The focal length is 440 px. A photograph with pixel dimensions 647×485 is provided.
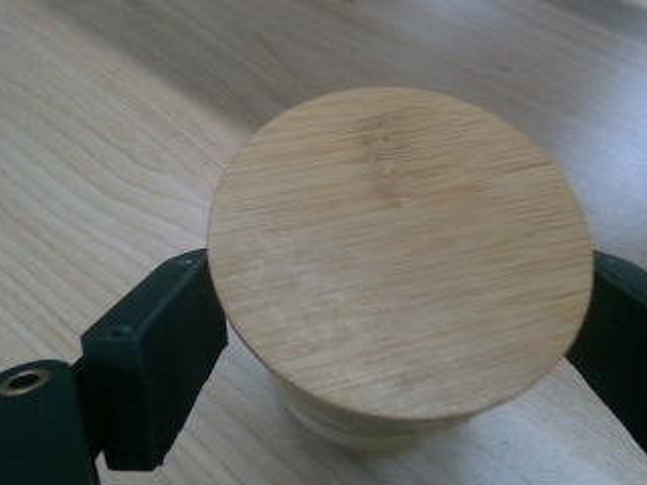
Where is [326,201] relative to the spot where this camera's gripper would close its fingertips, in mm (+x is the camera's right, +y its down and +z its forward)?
(-16, -16, -34)

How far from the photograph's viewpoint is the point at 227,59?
0.725 feet

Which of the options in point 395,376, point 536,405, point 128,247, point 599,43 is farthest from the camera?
point 599,43

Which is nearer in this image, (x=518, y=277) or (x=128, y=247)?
(x=518, y=277)

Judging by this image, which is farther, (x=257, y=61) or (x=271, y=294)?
(x=257, y=61)

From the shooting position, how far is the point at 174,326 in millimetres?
74

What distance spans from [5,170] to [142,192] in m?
0.062

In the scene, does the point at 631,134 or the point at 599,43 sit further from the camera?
the point at 599,43

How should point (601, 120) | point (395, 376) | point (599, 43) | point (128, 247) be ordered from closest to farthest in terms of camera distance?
point (395, 376) < point (128, 247) < point (601, 120) < point (599, 43)

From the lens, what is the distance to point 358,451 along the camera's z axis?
13.3 cm

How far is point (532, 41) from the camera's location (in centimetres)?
22.3

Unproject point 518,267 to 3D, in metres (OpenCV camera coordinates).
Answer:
(0.029, 0.004, 0.062)

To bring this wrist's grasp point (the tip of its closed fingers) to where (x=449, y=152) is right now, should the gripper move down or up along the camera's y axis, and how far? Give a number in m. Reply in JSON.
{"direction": "up", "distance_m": 0.027}

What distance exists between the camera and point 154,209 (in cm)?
17.9

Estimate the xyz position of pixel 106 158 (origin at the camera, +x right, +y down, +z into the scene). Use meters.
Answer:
(-0.092, -0.036, 0.192)

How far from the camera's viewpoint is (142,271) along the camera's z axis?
0.542 feet

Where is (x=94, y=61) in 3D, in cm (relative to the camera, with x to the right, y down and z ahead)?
(-11.3, -8.9, 22.3)

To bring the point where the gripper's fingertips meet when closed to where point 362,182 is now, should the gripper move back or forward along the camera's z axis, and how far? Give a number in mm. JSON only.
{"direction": "back", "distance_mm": 28}

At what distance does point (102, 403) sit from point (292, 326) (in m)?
0.032

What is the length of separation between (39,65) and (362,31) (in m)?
0.162

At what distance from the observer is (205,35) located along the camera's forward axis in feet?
0.757

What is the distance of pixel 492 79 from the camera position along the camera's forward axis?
20.9 centimetres

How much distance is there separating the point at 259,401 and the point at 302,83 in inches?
5.70

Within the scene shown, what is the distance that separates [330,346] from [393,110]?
5.5cm

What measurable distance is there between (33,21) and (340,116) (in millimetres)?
233

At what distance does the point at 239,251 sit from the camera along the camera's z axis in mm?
65

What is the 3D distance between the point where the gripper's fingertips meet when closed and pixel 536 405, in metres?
0.073
